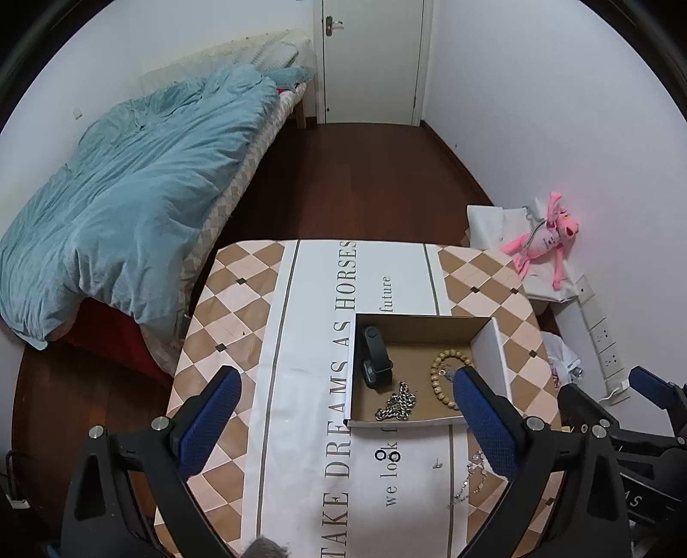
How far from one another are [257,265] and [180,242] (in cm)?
14.9

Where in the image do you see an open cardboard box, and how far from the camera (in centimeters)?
(490, 356), 28.7 centimeters

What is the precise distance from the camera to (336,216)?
3.947ft

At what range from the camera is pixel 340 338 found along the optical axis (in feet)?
1.174

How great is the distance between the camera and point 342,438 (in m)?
0.278

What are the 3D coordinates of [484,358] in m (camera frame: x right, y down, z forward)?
(0.182, 0.087, 0.301)

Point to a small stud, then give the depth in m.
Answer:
[437, 463], 0.255 m

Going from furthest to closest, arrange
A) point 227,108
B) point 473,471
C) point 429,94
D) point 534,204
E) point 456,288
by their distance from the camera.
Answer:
point 429,94 > point 534,204 > point 227,108 > point 456,288 > point 473,471

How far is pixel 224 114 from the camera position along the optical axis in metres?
0.653

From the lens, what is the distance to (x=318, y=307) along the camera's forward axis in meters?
0.386

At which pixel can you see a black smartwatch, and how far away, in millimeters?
[375,358], 287 millimeters

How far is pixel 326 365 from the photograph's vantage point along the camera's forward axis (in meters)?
0.334

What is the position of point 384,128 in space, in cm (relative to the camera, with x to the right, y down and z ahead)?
(34.7, -142.5, 197.1)

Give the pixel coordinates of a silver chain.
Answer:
(396, 406)

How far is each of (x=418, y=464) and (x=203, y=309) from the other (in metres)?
0.382

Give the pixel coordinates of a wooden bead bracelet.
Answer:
[439, 378]

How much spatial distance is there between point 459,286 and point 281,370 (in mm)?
308

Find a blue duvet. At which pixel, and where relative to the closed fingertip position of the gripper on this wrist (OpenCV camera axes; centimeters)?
(128, 193), offset (-38.4, -20.9, 19.5)

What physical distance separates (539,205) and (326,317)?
0.966m

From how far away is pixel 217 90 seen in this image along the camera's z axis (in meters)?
1.042

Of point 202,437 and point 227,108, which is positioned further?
point 227,108

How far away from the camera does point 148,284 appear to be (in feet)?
1.063

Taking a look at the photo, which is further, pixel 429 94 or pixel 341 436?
pixel 429 94
